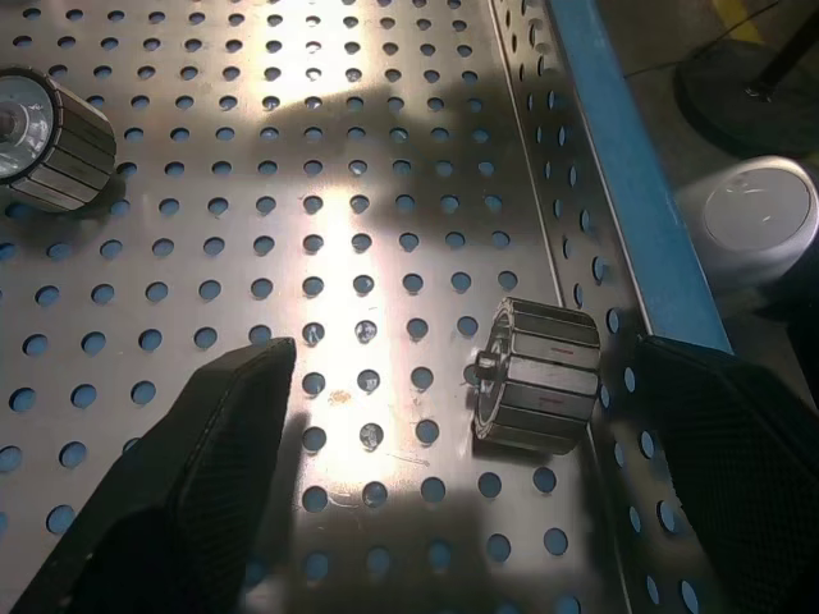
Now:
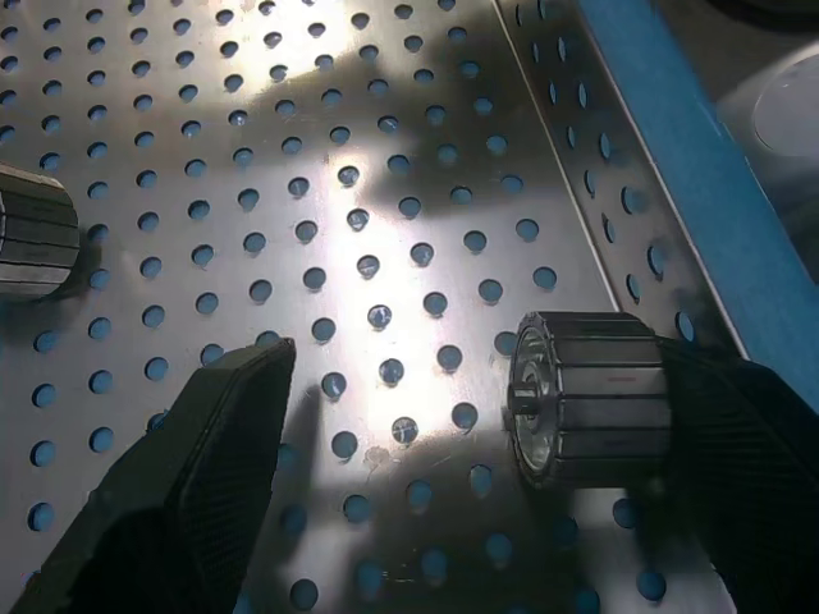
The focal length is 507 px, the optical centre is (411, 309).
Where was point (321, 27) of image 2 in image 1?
[358, 73]
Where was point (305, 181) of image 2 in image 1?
[319, 200]
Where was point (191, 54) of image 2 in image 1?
[237, 71]
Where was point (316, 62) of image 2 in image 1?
[348, 101]
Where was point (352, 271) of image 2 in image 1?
[348, 287]
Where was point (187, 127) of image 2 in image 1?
[221, 132]
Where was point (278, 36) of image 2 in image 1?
[318, 72]
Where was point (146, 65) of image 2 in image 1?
[194, 71]
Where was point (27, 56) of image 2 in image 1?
[85, 40]
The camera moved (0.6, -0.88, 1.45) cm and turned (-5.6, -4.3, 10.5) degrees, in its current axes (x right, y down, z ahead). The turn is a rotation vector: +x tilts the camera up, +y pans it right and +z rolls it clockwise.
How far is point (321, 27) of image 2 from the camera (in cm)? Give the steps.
In image 1: (358, 73)
Lens distortion: small
Without the rotation = (358, 73) rotated by (5.6, 4.3, -10.5) degrees = (346, 23)
Shift in x = 346 - 321 = 25 px
Pixels from centre = 346 - 411 = -65 px
Depth = (focal length * move right - pixels from centre * move ahead) / shift = (507 * 0.6 - (-65) * 1.45) / 25 = (304.2 - (-94.25)) / 25 = 398.45 / 25 = 15.9 cm
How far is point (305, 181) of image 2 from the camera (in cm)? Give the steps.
In image 1: (319, 200)
Lens distortion: small
Without the rotation = (319, 200) rotated by (5.6, 4.3, -10.5) degrees = (333, 164)
Shift in x = 333 - 305 = 28 px
Pixels from centre = 333 - 411 = -78 px
Depth = (focal length * move right - pixels from centre * move ahead) / shift = (507 * 0.6 - (-78) * 1.45) / 28 = (304.2 - (-113.1)) / 28 = 417.3 / 28 = 14.9 cm
